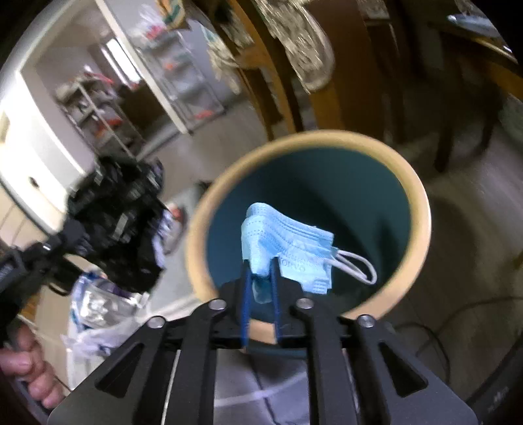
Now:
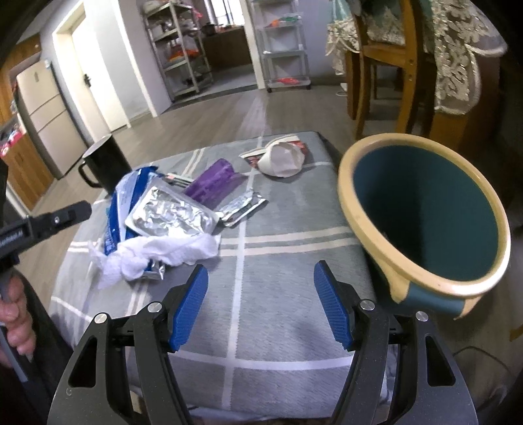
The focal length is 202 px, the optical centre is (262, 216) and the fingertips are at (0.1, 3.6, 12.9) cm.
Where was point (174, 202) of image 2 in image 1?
[103, 299]
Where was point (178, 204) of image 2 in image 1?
[105, 300]
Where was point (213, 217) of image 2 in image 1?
[130, 303]
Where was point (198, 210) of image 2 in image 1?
[118, 301]
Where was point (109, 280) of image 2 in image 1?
[80, 360]
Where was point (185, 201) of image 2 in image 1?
[109, 297]
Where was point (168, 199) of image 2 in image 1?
[99, 299]
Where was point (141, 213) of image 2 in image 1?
[86, 311]
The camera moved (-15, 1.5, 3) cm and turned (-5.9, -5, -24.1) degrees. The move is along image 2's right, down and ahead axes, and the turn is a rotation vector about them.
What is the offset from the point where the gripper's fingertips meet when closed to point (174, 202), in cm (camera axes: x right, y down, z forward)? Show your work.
Same point in image 1: (103, 299)
Lens distortion: too large to triangulate
Depth ~ 21.2 cm
Right of the camera ~ -9.9 cm
Down from the camera ~ -1.6 cm
From the fingertips = (right, down, depth) - fingertips = (-9.9, -1.6, 21.2) - (0.1, 3.6, 12.9) = (-10.0, -5.2, 8.3) cm
Would closing now pinch that exact spot? no
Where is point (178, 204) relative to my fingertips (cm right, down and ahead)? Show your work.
Same point in image 1: (105, 300)
Lens distortion: too large to triangulate
Depth ~ 21.4 cm
Right of the camera ~ -9.5 cm
Down from the camera ~ -1.4 cm
From the fingertips = (right, down, depth) - fingertips = (-9.5, -1.4, 21.4) - (0.1, 3.6, 12.9) = (-9.6, -5.0, 8.5) cm
Would closing now pinch that exact spot? no
